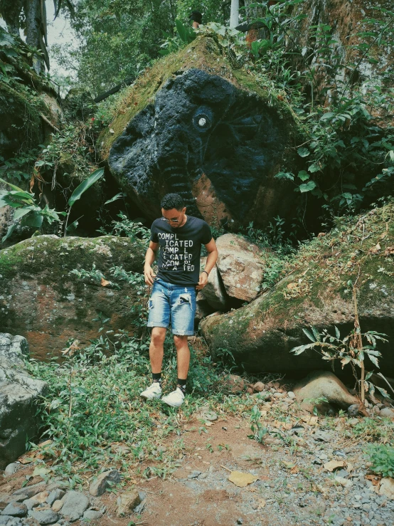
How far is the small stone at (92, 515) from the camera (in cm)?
211.5
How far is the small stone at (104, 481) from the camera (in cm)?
234.4
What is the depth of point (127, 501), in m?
2.19
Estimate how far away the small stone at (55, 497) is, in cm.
222.9
